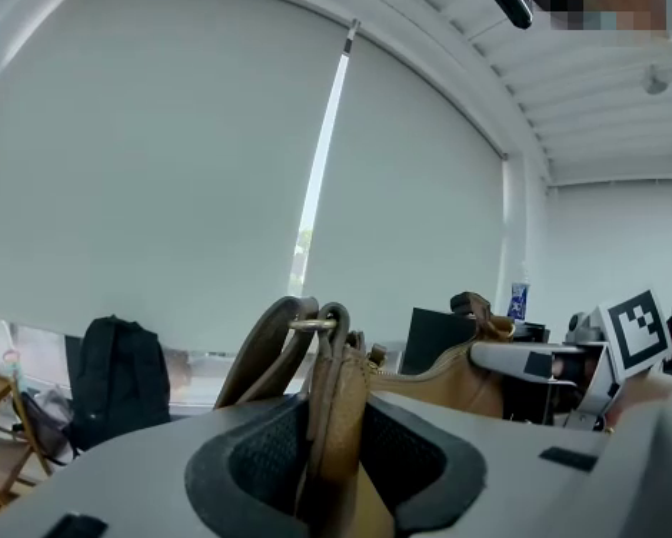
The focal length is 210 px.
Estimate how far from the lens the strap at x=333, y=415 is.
8.2 centimeters
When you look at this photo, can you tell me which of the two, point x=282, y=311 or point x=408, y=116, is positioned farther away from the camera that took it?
point x=408, y=116
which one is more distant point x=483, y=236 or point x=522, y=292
point x=483, y=236
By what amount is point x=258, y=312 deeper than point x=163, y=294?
17.1 centimeters
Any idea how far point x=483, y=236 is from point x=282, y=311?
186.8 centimeters
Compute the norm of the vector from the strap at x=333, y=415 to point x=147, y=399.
77.9 centimeters
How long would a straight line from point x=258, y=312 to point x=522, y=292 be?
99.3 centimeters
